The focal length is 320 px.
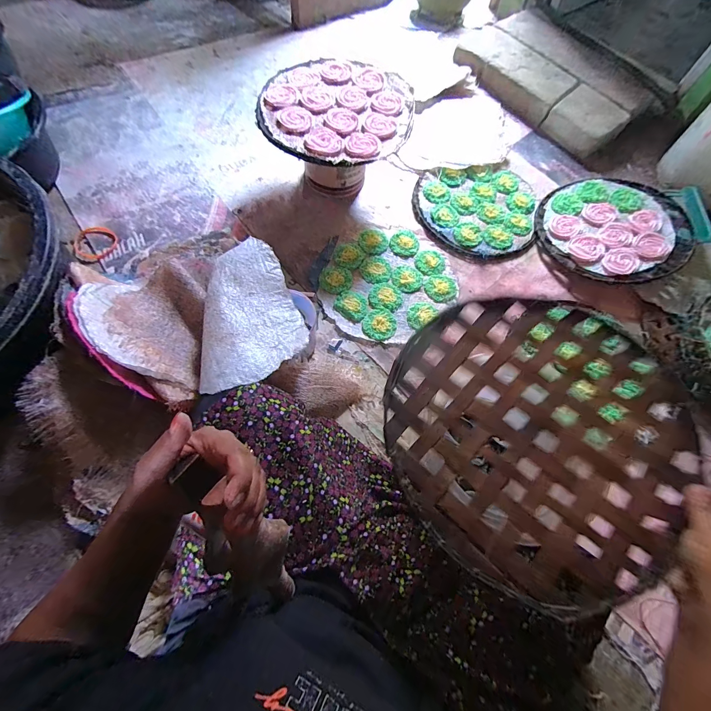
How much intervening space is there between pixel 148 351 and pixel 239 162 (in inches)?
26.63

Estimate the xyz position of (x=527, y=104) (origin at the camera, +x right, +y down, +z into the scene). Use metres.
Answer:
(0.607, -0.887, 1.119)

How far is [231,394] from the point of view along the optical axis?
19.57 inches

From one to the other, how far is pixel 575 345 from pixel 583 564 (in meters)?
0.260

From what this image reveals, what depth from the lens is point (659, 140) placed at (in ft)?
3.601

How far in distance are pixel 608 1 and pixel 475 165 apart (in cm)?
142.0

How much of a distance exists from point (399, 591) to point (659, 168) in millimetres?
1478

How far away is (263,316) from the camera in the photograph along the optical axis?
0.608m

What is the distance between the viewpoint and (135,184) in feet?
2.883

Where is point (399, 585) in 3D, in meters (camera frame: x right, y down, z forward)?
(0.059, 0.312, 0.431)

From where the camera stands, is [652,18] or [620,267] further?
[652,18]

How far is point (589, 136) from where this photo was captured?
3.307 ft

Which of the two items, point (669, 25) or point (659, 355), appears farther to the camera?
point (669, 25)

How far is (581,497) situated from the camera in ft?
1.221

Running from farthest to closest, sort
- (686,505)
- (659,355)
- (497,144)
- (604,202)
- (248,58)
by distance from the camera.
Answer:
1. (248,58)
2. (497,144)
3. (604,202)
4. (659,355)
5. (686,505)

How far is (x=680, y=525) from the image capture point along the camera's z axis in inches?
13.80

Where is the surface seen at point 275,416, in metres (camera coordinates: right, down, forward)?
(-0.127, 0.096, 0.502)

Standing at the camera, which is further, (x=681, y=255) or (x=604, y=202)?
(x=604, y=202)

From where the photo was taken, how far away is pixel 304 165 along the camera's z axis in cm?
91.8

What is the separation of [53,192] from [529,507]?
1237 mm

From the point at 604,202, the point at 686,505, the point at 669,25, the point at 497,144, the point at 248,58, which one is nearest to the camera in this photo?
the point at 686,505

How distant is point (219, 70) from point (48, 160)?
0.656 meters

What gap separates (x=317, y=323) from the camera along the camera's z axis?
0.744 metres
